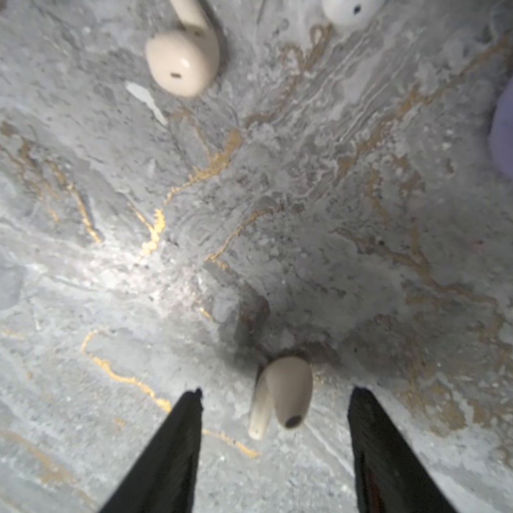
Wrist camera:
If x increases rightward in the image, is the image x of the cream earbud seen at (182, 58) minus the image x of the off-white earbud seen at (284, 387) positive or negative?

negative

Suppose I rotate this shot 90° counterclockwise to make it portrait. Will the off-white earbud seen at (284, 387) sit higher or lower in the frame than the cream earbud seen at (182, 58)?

higher

